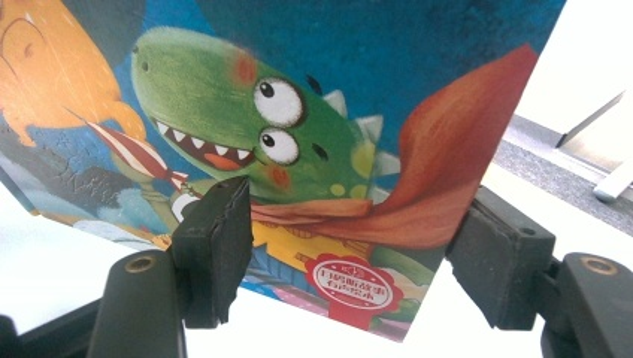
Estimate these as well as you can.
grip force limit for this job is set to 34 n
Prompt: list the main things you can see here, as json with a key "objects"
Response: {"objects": ["picture book", "black gripper fingers", "white surface", "grey carpeted floor"]}

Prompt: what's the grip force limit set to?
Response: the grip force limit is 34 n.

Prompt: What distance is the book cover seen at (336,112) from the camera at?
Response: 7.4 centimetres

Prompt: is the point at (291,270) nearer to camera compared to the point at (30,321)
Write 1 for yes and 0 for no.
Response: 1

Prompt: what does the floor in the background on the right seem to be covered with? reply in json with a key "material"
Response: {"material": "carpet"}

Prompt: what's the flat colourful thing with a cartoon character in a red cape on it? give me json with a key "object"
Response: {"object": "children's picture book"}

Prompt: Which sits in front relative to the camera, the point at (577,212) or the point at (250,136)?
Response: The point at (250,136)

